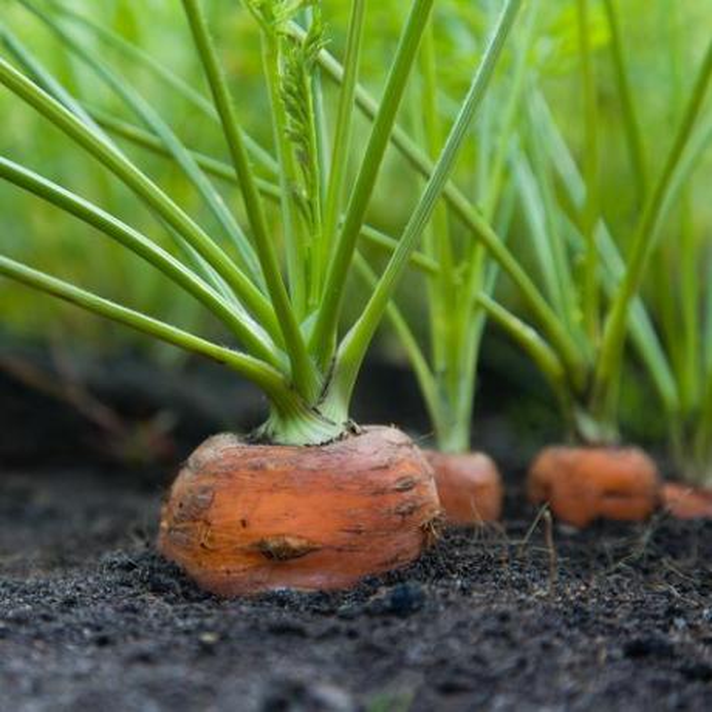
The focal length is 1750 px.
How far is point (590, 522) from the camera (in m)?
0.363
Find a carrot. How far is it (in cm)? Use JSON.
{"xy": [297, 511], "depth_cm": 28.1}
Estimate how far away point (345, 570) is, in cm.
28.1
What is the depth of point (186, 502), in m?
0.290
